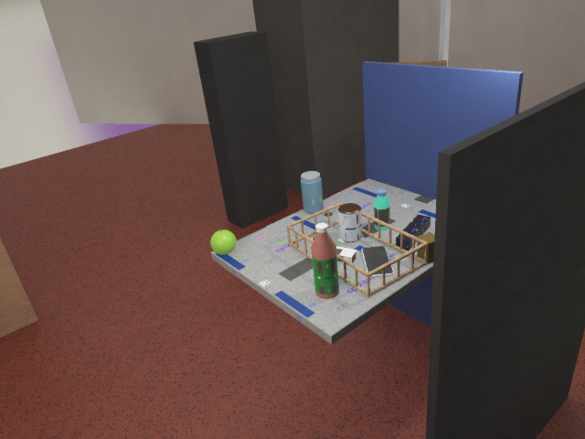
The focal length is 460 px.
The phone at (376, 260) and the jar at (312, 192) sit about 1.3 ft from each other.
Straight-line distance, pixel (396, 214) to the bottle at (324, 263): 1.8 ft.
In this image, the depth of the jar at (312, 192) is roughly 5.4 ft.
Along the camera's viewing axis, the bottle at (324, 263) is 3.9 ft out.
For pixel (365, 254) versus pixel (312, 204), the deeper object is pixel (312, 204).
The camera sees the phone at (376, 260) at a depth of 4.5 ft.
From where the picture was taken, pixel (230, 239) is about 4.8 ft away.
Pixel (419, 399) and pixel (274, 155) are 5.8 ft apart.
